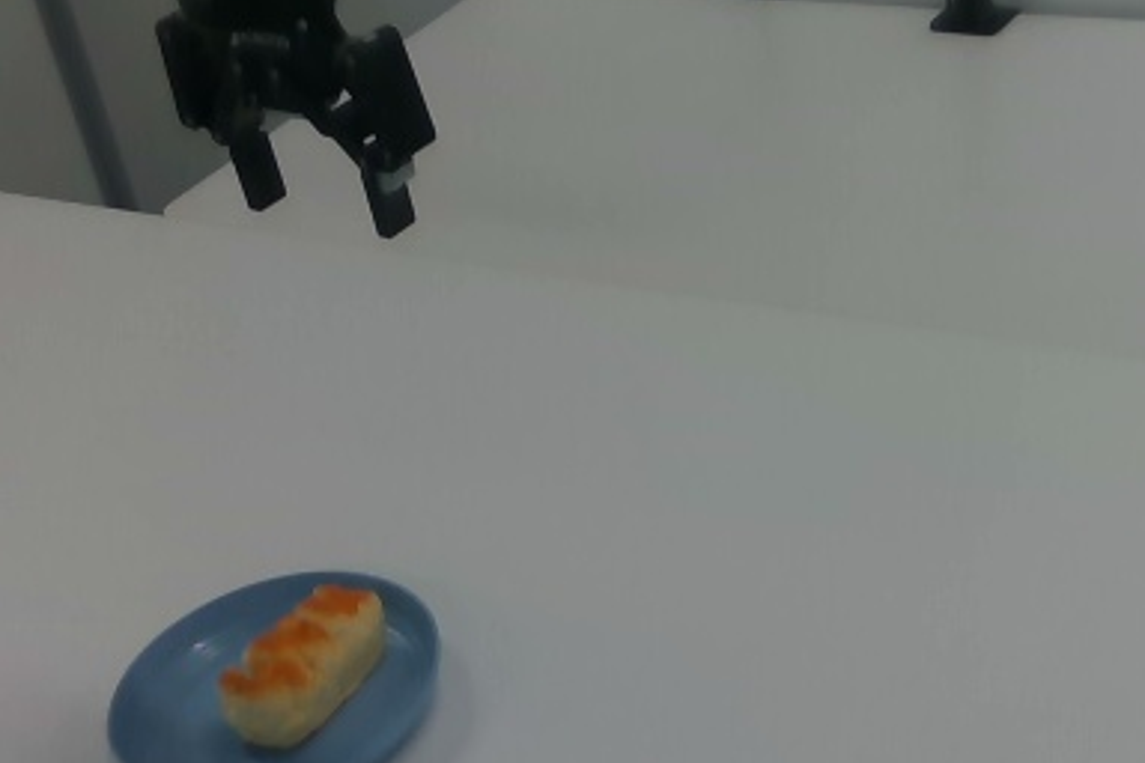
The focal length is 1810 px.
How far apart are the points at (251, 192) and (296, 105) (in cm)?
8.7
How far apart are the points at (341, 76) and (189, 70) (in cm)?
9.2
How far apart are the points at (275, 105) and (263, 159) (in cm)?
6.1
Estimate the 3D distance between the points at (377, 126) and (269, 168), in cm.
12.0
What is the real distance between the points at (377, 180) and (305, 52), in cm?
6.9
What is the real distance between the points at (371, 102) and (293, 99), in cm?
4.7
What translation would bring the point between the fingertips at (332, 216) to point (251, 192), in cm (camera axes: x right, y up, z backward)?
-4.3, 1.3, -1.0
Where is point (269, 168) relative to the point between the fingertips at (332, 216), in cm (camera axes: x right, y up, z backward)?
-3.6, 2.6, -1.7
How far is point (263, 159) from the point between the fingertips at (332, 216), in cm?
5.0
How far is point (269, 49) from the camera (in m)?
0.85
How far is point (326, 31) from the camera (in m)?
0.84
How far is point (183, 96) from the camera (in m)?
0.91
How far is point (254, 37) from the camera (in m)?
0.85
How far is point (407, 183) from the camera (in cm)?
87.5
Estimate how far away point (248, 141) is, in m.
0.92
